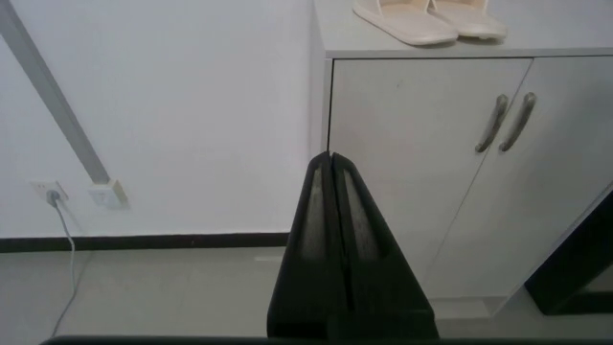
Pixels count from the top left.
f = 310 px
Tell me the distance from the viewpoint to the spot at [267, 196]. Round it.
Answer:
75 cm
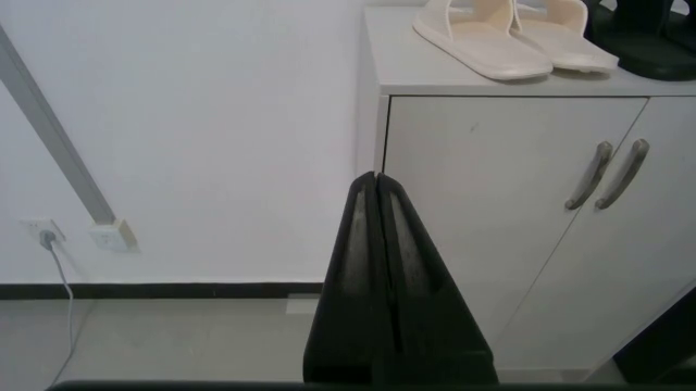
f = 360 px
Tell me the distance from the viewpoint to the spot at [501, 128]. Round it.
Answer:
29 cm
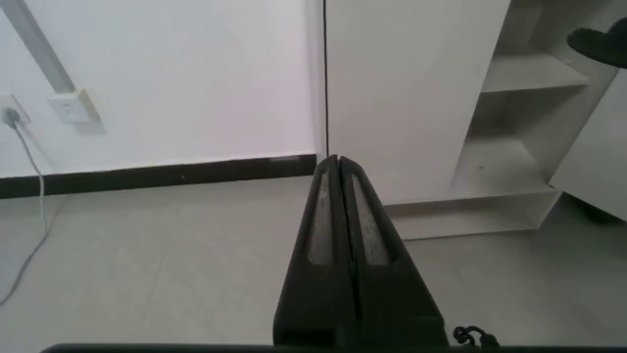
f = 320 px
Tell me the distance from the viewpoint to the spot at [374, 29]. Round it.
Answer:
36 cm
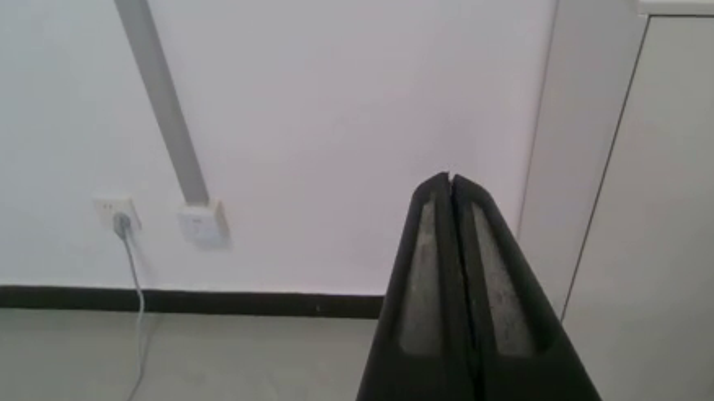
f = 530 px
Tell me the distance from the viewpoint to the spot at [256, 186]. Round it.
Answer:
76 cm
